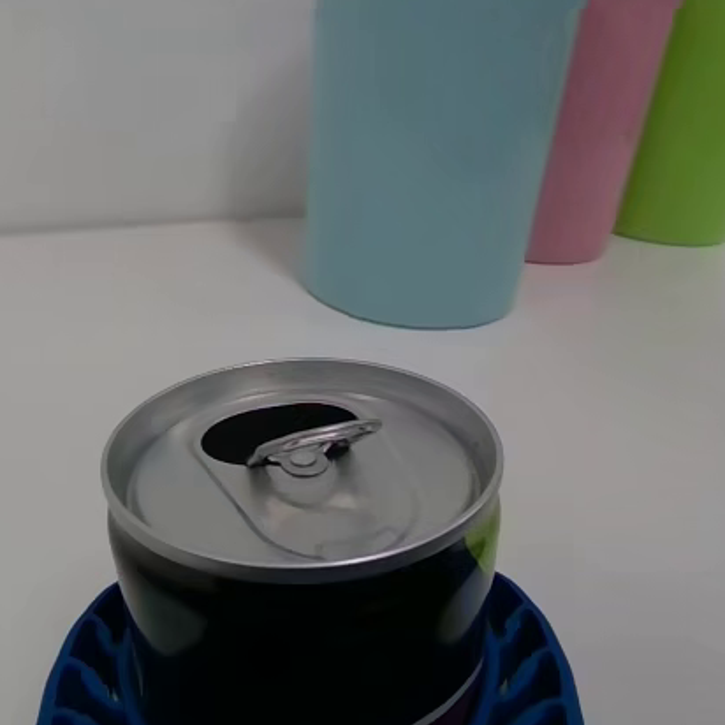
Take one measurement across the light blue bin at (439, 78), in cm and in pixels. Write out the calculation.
Real size ≈ 14.3 cm
Opposite edges: (311, 112), (554, 124)
Size in pixels = √((554 - 311)² + (124 - 112)²) = 243 px
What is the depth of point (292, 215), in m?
0.62
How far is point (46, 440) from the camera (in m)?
0.31
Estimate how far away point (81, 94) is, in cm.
51.5
